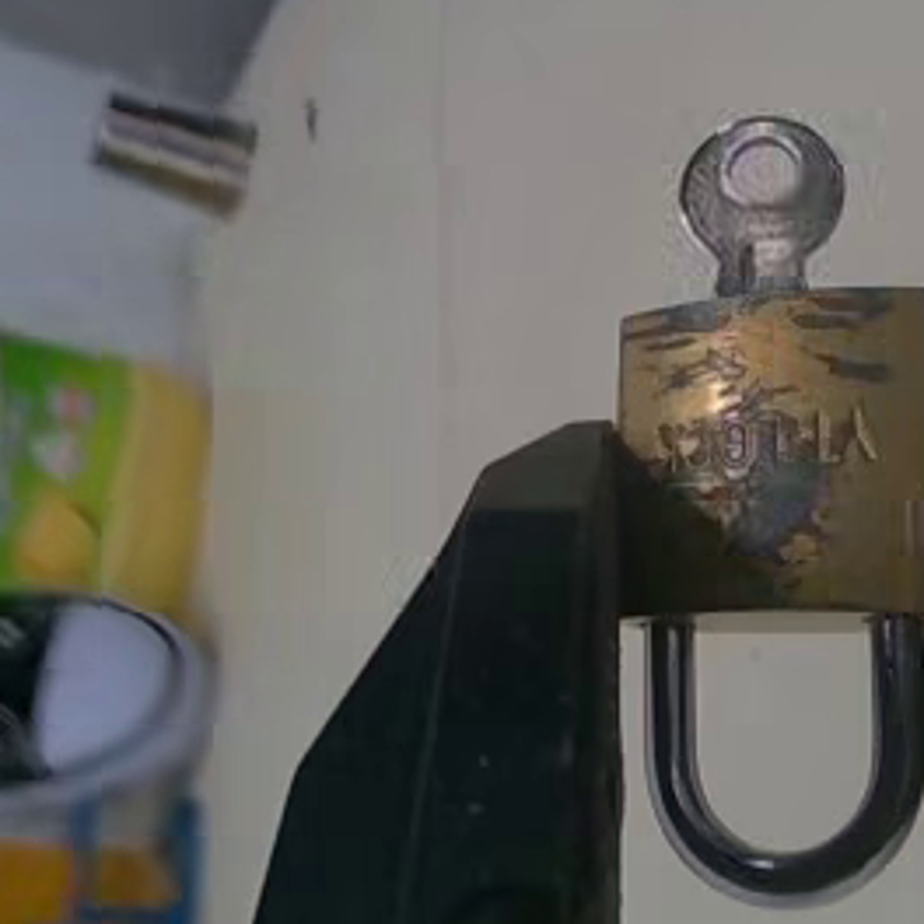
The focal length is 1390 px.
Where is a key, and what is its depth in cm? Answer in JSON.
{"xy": [761, 211], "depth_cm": 10.5}
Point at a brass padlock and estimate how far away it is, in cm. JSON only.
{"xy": [775, 446], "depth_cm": 9.4}
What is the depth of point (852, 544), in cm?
9.2
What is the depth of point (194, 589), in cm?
58.3
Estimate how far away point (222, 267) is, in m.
0.74
